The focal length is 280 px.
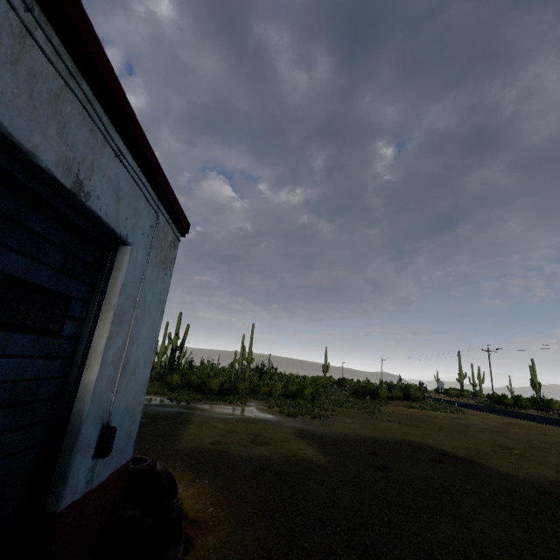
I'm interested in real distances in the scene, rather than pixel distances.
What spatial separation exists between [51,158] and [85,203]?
16.5 inches

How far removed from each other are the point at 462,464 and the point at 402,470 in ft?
9.75

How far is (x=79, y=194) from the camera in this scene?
6.95ft

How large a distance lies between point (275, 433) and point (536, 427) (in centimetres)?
2023

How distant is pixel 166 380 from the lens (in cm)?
2373

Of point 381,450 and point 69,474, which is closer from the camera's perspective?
point 69,474

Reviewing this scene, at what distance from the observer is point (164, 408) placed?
14773mm

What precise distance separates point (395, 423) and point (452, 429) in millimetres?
3175

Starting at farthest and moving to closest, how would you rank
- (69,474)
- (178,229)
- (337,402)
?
(337,402) > (178,229) > (69,474)

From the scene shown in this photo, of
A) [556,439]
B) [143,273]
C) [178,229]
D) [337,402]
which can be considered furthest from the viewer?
[337,402]

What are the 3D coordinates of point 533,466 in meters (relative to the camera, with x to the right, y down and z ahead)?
(8.48, 6.25, 9.38)

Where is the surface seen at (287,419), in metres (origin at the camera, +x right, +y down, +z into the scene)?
(0.39, 7.32, 14.70)

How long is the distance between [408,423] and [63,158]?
20.5m

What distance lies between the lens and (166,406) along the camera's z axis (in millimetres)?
15492

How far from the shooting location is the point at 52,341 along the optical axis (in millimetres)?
2238

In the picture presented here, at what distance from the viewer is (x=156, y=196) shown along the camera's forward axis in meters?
3.45

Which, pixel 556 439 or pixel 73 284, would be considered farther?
pixel 556 439

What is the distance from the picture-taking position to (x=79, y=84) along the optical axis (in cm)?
197

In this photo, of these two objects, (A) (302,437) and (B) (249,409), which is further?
(B) (249,409)

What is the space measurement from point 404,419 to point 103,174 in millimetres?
21936

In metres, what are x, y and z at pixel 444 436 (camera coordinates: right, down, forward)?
(8.13, 7.70, 13.80)

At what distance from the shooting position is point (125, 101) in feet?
7.98

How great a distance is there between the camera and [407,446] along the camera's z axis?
10945mm
